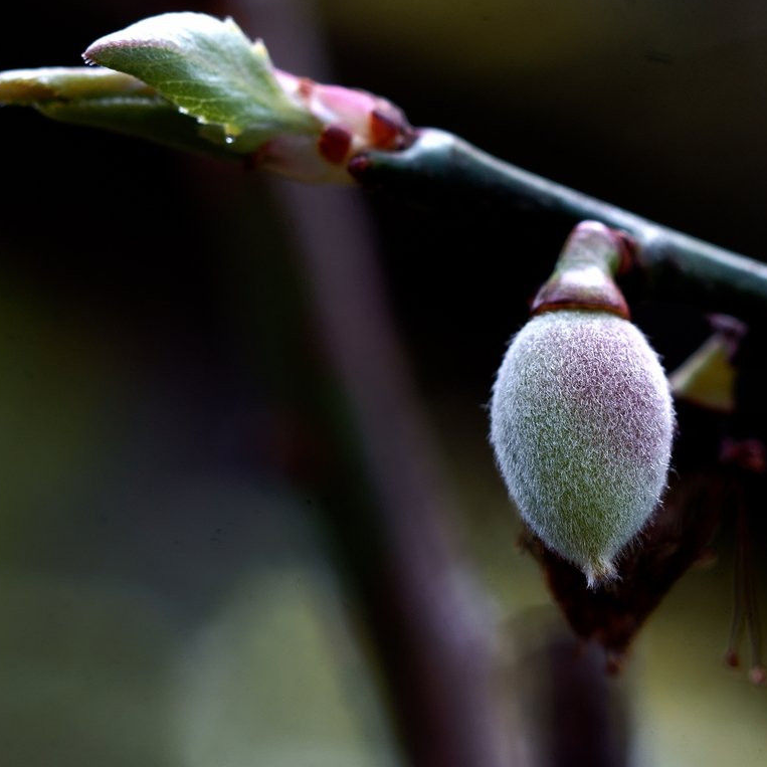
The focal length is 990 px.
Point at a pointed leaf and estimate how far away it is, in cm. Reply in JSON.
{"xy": [208, 76], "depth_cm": 4.9}
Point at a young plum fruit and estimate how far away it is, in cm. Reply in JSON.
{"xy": [582, 432], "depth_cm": 4.6}
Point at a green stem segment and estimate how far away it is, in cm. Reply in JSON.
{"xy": [652, 245], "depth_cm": 5.4}
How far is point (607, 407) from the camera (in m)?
0.046
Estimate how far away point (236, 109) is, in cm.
5.1
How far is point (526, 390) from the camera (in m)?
0.047
